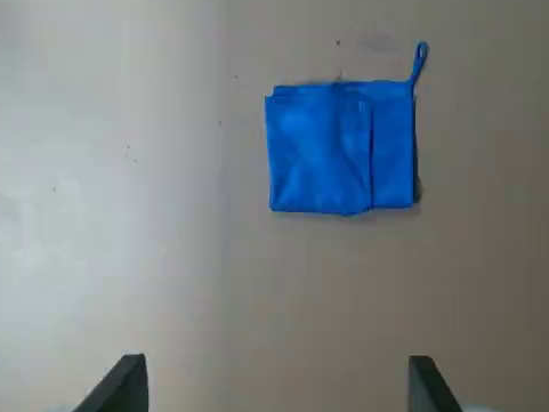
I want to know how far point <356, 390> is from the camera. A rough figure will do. 57 centimeters
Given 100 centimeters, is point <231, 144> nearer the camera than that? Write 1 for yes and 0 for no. 1
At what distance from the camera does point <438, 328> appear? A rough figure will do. 54 centimeters
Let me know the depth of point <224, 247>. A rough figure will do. 55 centimeters
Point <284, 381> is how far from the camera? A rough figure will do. 58 centimeters
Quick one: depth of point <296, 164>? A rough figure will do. 51 centimeters
